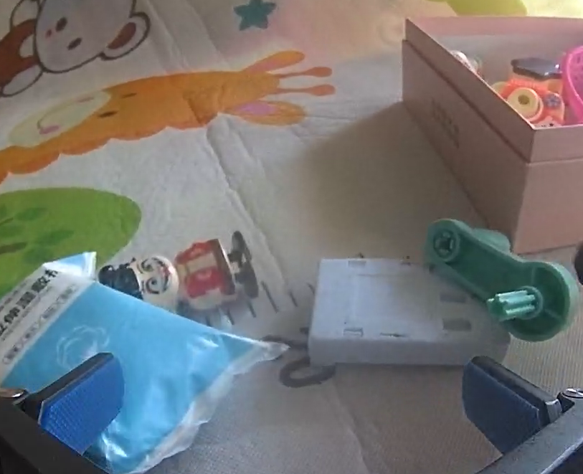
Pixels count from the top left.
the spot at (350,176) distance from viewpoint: 12.7 inches
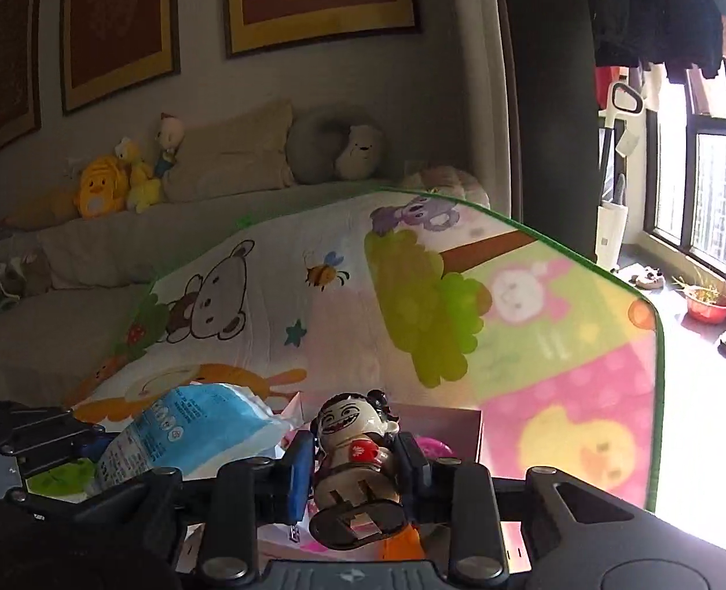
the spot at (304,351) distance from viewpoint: 26.1 inches
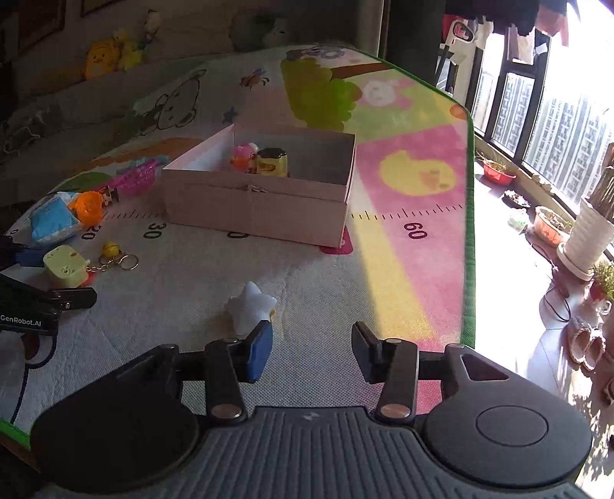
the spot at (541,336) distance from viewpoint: 34.5 inches
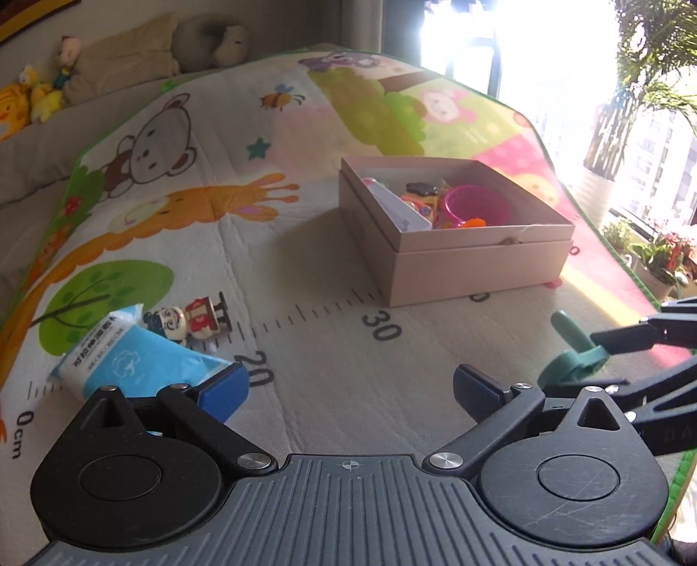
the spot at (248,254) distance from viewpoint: 12.7 inches
